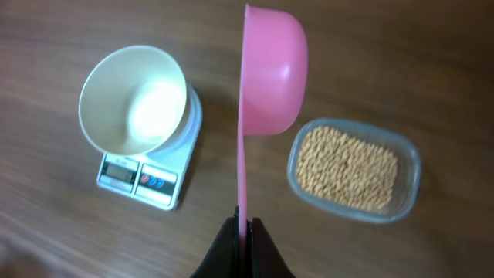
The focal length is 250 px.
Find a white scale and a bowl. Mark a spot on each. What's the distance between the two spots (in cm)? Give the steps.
White scale: pixel (144, 177), depth ≈ 41.8 cm
Bowl: pixel (364, 131), depth ≈ 33.2 cm
Offset across the image ≈ 33.5 cm
Depth offset = 41.8 − 33.2 = 8.6 cm
Total distance = √(offset across the image² + depth offset²) = √(33.5² + 8.6²) = 34.6 cm
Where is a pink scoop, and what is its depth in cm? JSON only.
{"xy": [273, 78], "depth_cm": 10.1}
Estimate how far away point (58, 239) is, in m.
0.439
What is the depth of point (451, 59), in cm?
40.5
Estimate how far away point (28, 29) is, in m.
0.548
